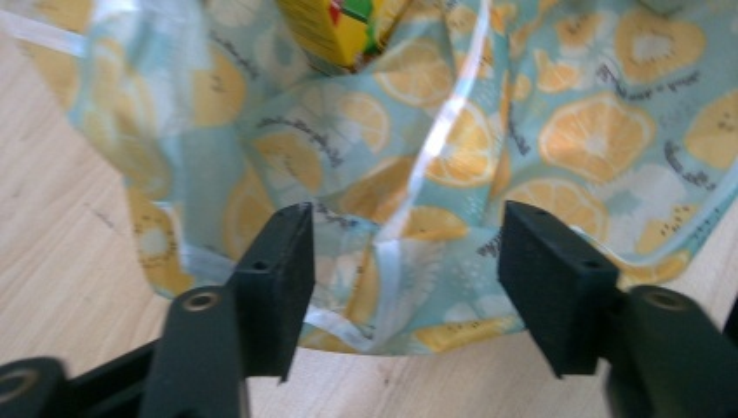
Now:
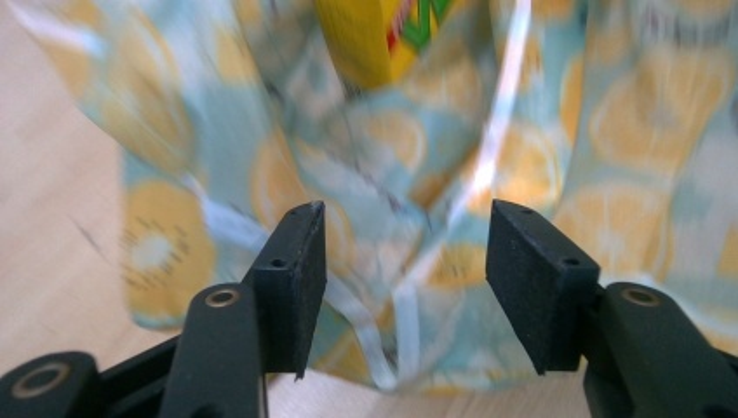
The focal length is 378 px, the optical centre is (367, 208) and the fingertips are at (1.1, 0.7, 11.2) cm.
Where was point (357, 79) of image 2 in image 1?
[317, 51]
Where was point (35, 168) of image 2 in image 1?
[43, 165]
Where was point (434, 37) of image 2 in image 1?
[377, 11]
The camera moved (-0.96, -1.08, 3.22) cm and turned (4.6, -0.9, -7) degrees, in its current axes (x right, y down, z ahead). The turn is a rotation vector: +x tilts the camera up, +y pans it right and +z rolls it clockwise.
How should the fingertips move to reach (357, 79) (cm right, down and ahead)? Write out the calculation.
Same point in image 1: (317, 51)
Lens distortion: small
Without the rotation = (317, 51) rotated by (-4.6, 0.9, 7) degrees = (341, 81)
Shift in x = 341 - 357 = -16 px
Pixels from centre = 341 - 367 = -26 px
Depth = (focal length · move right - pixels from centre · move ahead) / shift = (378 · (-0.96) - (-26) · 3.22) / (-16) = (-362.88 - (-83.72)) / (-16) = -279.16 / (-16) = 17.4 cm
Right of the camera = (x - centre x) · depth / focal length = (357 - 367) · 17.4 / 378 = -0.5 cm
Down from the camera = (y - centre y) · depth / focal length = (79 - 208) · 17.4 / 378 = -5.9 cm
Offset = (right, down, depth) - fingertips = (-0.5, -5.9, 17.4) - (1.1, 0.7, 11.2) = (-1.6, -6.6, 6.2) cm
Would closing now pinch that exact spot? no
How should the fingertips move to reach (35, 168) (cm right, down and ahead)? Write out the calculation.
Same point in image 1: (43, 165)
Lens distortion: small
Without the rotation = (43, 165) rotated by (-4.6, 0.9, 7) degrees = (62, 158)
Shift in x = 62 - 35 = 27 px
Pixels from centre = 62 - 367 = -305 px
Depth = (focal length · move right - pixels from centre · move ahead) / shift = (378 · (-0.96) - (-305) · 3.22) / 27 = (-362.88 - (-982.1)) / 27 = 619.22 / 27 = 22.9 cm
Right of the camera ≈ -20.3 cm
Down from the camera ≈ -2.5 cm
Offset = (right, down, depth) - fingertips = (-20.3, -2.5, 22.9) - (1.1, 0.7, 11.2) = (-21.4, -3.2, 11.7) cm
Would closing now pinch that exact spot? no
